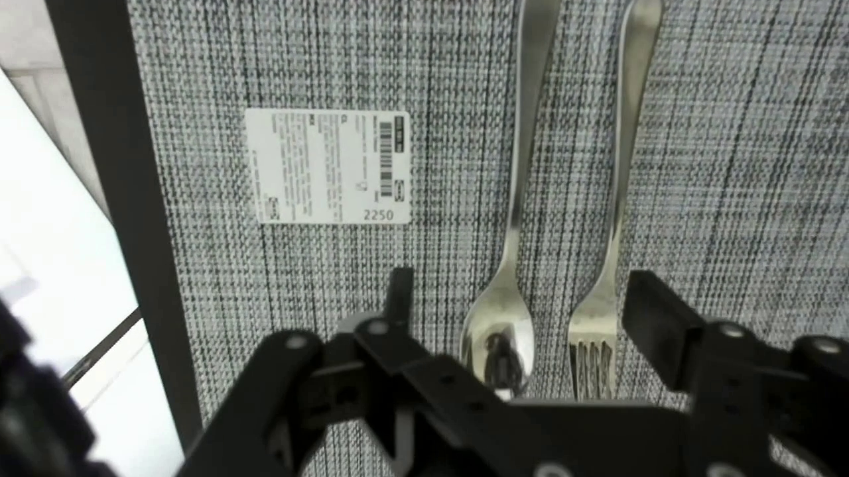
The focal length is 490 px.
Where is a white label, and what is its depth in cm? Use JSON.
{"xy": [327, 166], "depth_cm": 18.8}
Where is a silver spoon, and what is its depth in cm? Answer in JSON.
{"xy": [519, 185], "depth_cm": 19.4}
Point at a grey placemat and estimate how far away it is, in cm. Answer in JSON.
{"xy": [730, 133], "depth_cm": 19.1}
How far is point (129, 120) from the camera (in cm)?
17.8
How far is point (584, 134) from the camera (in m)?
0.188
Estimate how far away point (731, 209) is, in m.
0.204
